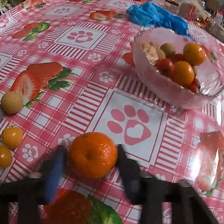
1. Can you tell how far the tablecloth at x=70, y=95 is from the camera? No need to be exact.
154 mm
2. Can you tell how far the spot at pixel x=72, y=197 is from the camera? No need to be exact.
104 mm
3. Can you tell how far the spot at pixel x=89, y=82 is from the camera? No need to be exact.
167 mm
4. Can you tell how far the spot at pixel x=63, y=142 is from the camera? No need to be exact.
128 mm
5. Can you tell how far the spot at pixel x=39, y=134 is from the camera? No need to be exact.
127 mm
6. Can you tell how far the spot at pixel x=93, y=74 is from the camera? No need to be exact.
173 mm
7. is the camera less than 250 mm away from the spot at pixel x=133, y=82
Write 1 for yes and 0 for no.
1
